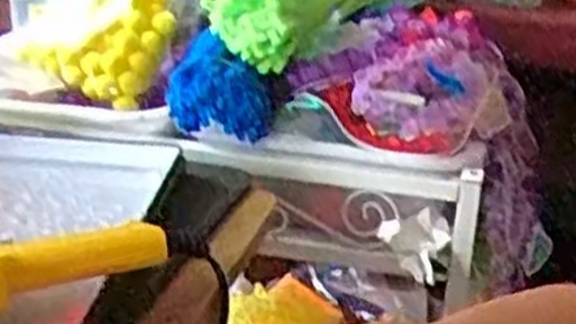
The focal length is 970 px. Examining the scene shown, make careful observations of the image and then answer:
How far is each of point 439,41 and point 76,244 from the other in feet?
1.255

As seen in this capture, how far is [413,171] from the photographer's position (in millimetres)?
716

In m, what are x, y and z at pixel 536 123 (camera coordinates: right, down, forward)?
(0.257, -0.040, 0.990)

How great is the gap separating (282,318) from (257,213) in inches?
13.44

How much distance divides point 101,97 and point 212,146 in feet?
0.394

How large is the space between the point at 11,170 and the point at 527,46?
56.6 cm

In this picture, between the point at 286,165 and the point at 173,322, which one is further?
the point at 286,165

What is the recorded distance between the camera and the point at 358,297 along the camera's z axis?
38.90 inches

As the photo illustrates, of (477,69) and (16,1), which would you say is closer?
(477,69)

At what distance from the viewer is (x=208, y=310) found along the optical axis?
0.507 meters

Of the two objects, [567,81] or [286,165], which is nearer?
[286,165]

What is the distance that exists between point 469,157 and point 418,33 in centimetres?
10.3

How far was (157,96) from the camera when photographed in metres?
0.800

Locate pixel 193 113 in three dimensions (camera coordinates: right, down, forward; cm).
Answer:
(-6.9, -3.6, 71.8)

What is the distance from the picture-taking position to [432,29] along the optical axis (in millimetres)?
757

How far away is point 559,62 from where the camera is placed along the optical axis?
3.312 feet

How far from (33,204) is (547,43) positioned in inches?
24.20

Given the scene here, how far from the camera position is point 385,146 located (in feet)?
2.372

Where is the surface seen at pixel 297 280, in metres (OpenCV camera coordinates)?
(0.010, 0.120, 0.991)

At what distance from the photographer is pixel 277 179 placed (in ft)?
2.369

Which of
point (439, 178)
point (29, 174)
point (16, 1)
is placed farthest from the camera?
point (16, 1)

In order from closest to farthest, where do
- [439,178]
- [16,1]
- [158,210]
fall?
[158,210]
[439,178]
[16,1]

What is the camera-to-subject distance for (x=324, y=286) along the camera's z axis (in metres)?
0.991
